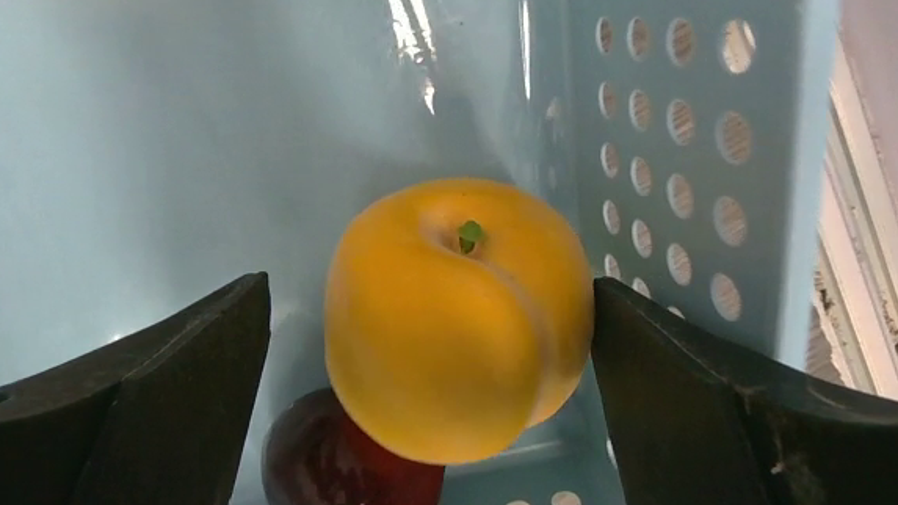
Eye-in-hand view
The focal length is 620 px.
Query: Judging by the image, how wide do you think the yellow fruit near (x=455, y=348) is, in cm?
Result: 5.6cm
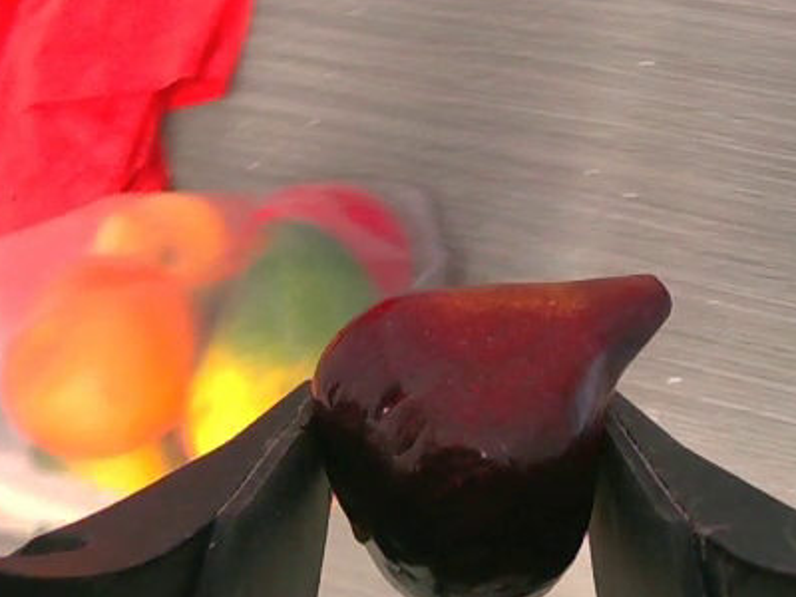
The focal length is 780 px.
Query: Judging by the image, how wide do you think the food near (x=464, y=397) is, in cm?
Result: 4.6cm
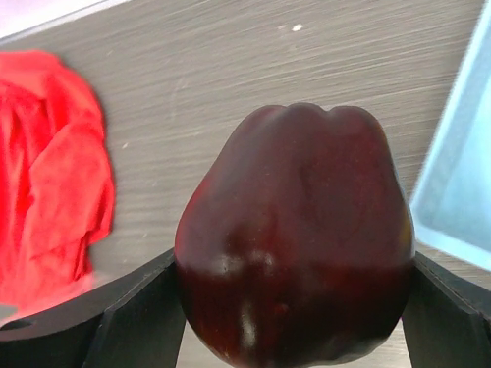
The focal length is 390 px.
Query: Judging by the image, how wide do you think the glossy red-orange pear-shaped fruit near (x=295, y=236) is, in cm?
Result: 7.1cm
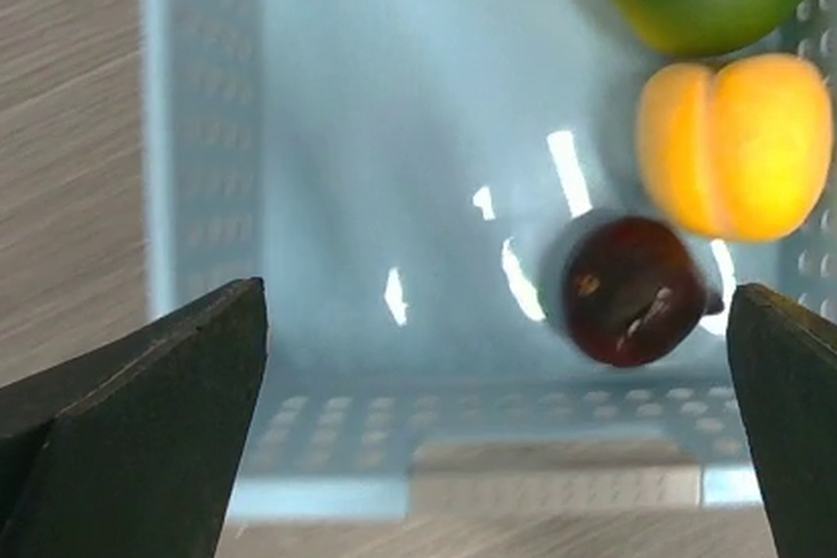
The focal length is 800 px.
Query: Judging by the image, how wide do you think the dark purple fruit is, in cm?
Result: 4.6cm
